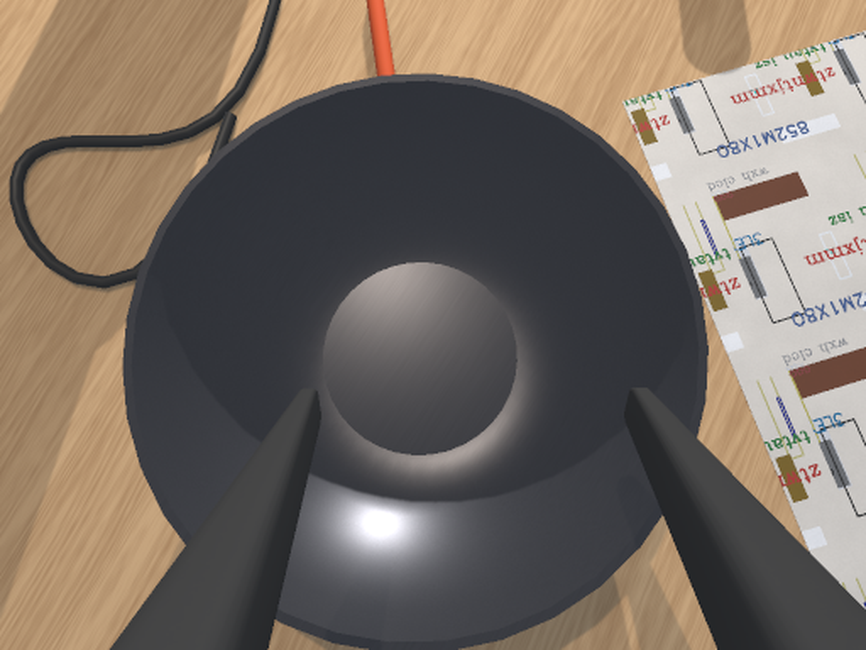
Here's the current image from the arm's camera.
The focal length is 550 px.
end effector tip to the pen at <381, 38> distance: 0.20 meters
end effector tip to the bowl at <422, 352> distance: 0.09 meters
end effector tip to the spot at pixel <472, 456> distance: 0.09 meters
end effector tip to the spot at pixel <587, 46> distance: 0.20 meters
